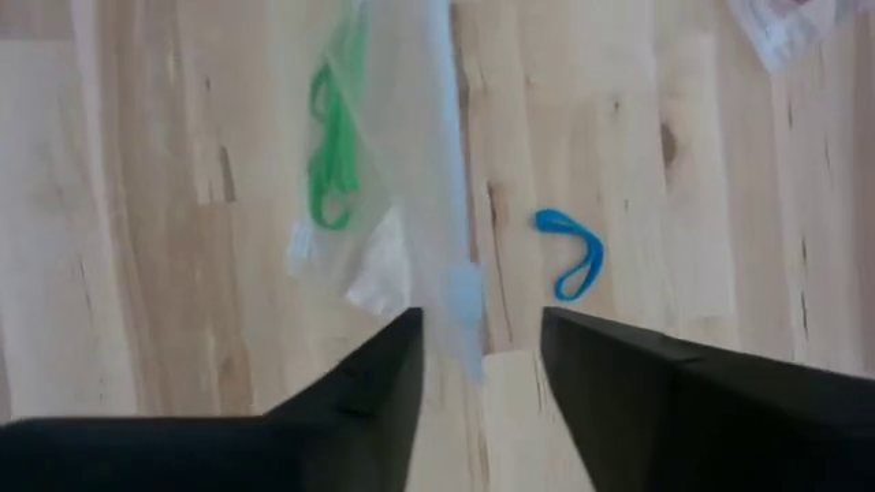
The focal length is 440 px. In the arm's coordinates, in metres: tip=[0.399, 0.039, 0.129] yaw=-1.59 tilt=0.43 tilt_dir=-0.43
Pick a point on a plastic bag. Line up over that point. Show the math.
Plastic bag: at (384, 248)
Where the gripper would land: (416, 291)
Gap right in the picture ≈ -0.016 m
Gap up in the picture ≈ 0.024 m
Picture right, in the arm's axes = (cos(yaw), sin(yaw)) = (cos(-1.59), sin(-1.59)) = (-0.019, -1.000)
Picture up, in the arm's axes = (-sin(yaw), cos(yaw)) = (1.000, -0.019)
Move = gap right × picture right + gap up × picture up = -0.016 × (-0.019, -1.000) + 0.024 × (1.000, -0.019) = (0.024, 0.016) m
Target = tip + move = (0.399, 0.039) + (0.024, 0.016) = (0.423, 0.055) m
Distance to move = √(0.024² + 0.016²) = 0.029 m
Lined up to begin with (within 0.02 m)? 0.029 ≥ 0.02, so no
